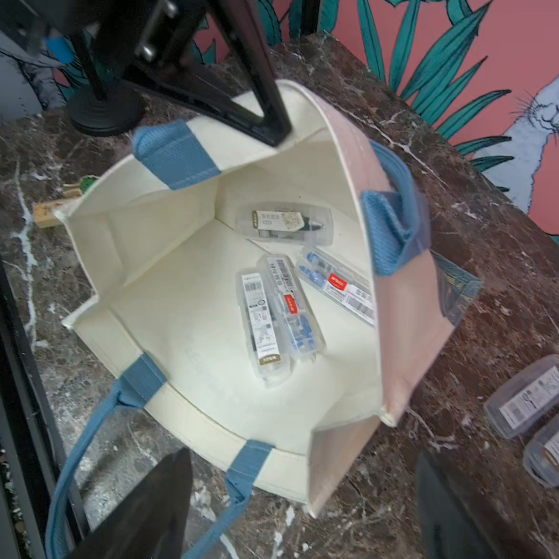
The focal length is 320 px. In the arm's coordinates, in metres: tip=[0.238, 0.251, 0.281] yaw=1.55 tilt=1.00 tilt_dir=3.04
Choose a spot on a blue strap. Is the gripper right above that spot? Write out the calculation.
Blue strap: at (168, 149)
Going straight down, the gripper lands at: (274, 479)
Gap right in the image ≈ -0.076 m
Gap up in the image ≈ 0.150 m
Image right, in the arm's axes = (cos(yaw), sin(yaw)) = (cos(1.55), sin(1.55)) = (0.021, 1.000)
Image up, in the arm's axes = (-sin(yaw), cos(yaw)) = (-1.000, 0.021)
Move = gap right × image right + gap up × image up = -0.076 × (0.021, 1.000) + 0.150 × (-1.000, 0.021) = (-0.152, -0.073) m
New position = tip + move = (0.238, 0.251) + (-0.152, -0.073) = (0.086, 0.178) m
Length of the move = √((-0.152)² + (-0.073)²) = 0.169 m
Lined up (within 0.02 m)? 0.169 ≥ 0.02, so no
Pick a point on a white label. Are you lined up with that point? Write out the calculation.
White label: at (535, 398)
Going straight down, the gripper lands at: (274, 479)
Gap right in the image ≈ 0.310 m
Gap up in the image ≈ 0.082 m
Image right, in the arm's axes = (cos(yaw), sin(yaw)) = (cos(1.55), sin(1.55)) = (0.021, 1.000)
Image up, in the arm's axes = (-sin(yaw), cos(yaw)) = (-1.000, 0.021)
Move = gap right × image right + gap up × image up = 0.310 × (0.021, 1.000) + 0.082 × (-1.000, 0.021) = (-0.075, 0.312) m
New position = tip + move = (0.238, 0.251) + (-0.075, 0.312) = (0.163, 0.563) m
Length of the move = √((-0.075)² + 0.312²) = 0.321 m
Lined up (within 0.02 m)? 0.321 ≥ 0.02, so no
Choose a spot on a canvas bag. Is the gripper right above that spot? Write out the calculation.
Canvas bag: at (161, 251)
Going straight down, the gripper lands at: (274, 479)
Gap right in the image ≈ -0.129 m
Gap up in the image ≈ 0.194 m
Image right, in the arm's axes = (cos(yaw), sin(yaw)) = (cos(1.55), sin(1.55)) = (0.021, 1.000)
Image up, in the arm's axes = (-sin(yaw), cos(yaw)) = (-1.000, 0.021)
Move = gap right × image right + gap up × image up = -0.129 × (0.021, 1.000) + 0.194 × (-1.000, 0.021) = (-0.197, -0.125) m
New position = tip + move = (0.238, 0.251) + (-0.197, -0.125) = (0.041, 0.126) m
Length of the move = √((-0.197)² + (-0.125)²) = 0.233 m
Lined up (within 0.02 m)? 0.233 ≥ 0.02, so no
